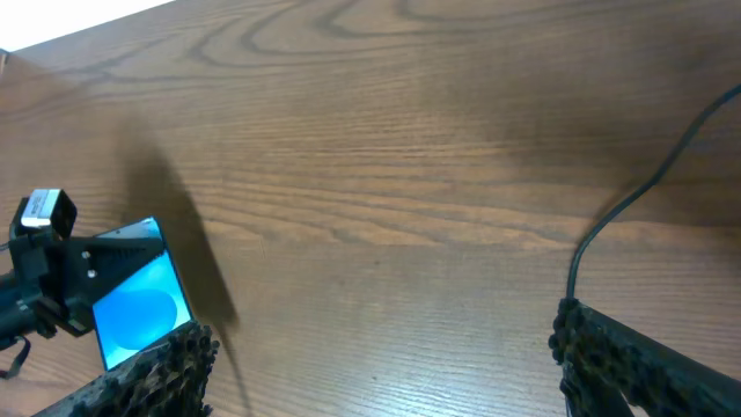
[request] How far forward along the tool axis does the phone @ (142,311) sit relative to the gripper's fingertips, in mm? A rough figure will do.
[reply] 194 millimetres
[request] Please say if the phone @ (142,311) is on the left or right of the tool.
[reply] Left
